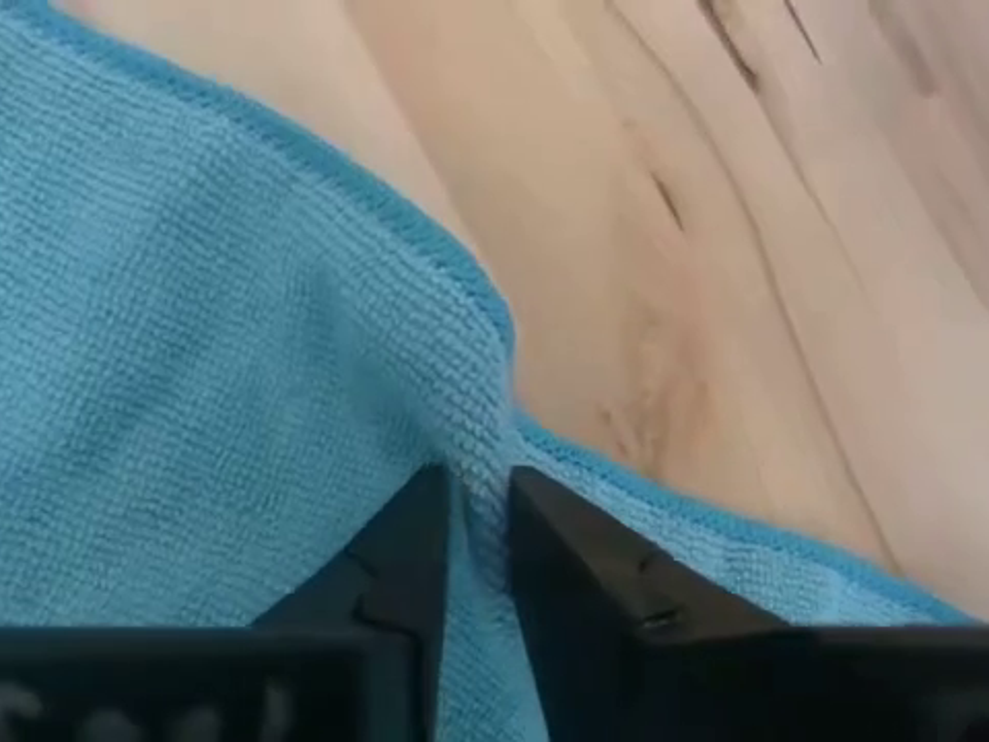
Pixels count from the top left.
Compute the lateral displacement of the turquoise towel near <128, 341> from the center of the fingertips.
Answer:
57 millimetres to the left, roughly.
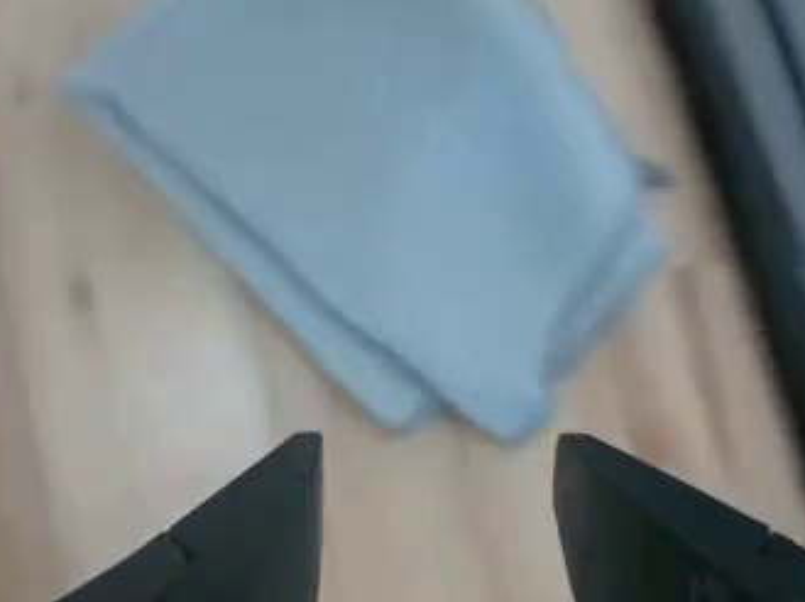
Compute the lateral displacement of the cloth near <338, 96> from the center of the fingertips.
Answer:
22 millimetres to the left, roughly.
